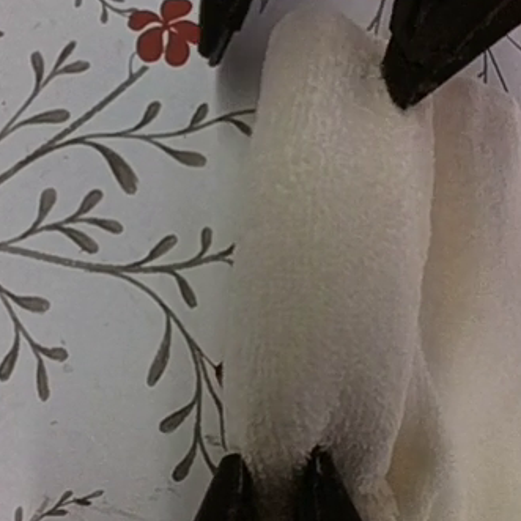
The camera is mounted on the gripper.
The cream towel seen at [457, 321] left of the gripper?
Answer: No.
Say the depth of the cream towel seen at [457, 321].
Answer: 5.1 inches.
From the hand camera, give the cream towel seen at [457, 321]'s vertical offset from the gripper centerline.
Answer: 0.1 inches up.
